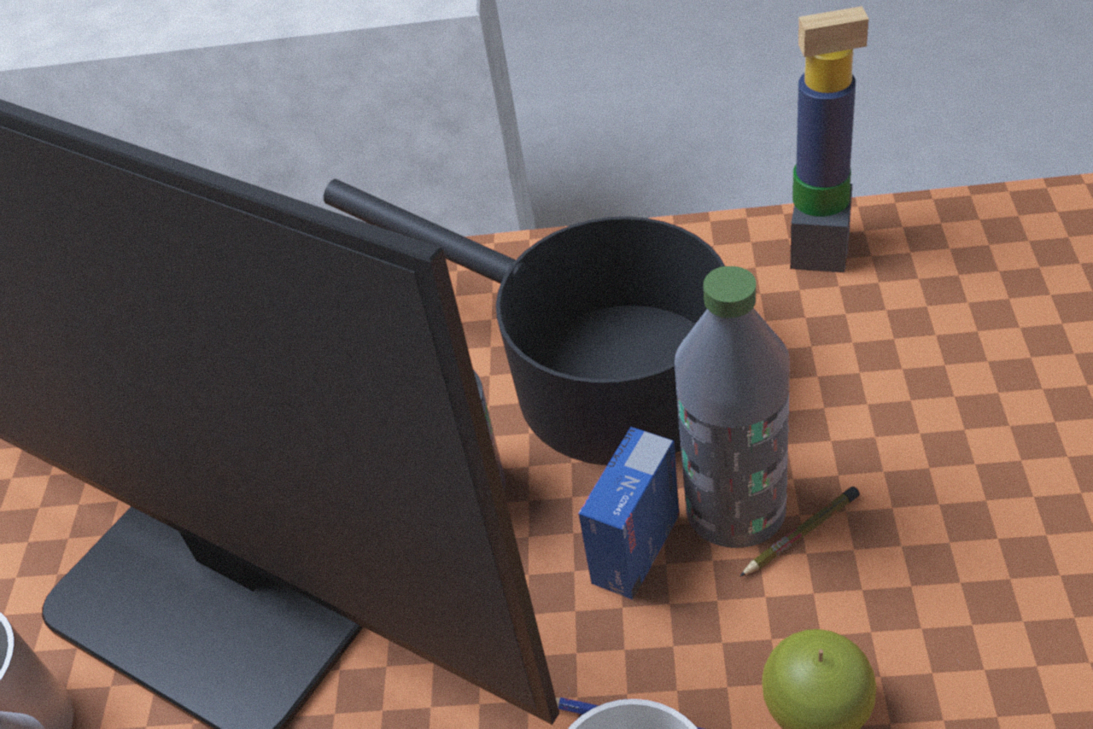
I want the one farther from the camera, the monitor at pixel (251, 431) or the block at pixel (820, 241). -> The block.
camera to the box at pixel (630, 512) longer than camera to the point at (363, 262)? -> Yes.
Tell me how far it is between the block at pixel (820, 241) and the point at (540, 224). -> 155.5 cm.
